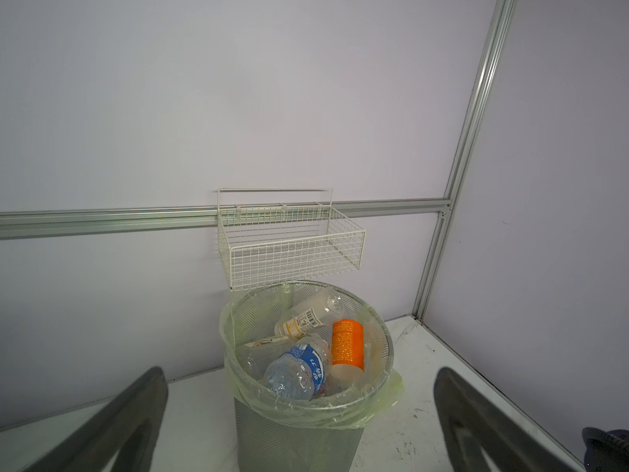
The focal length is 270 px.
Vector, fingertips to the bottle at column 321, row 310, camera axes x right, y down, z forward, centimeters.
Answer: 3.4, 7.9, 37.9
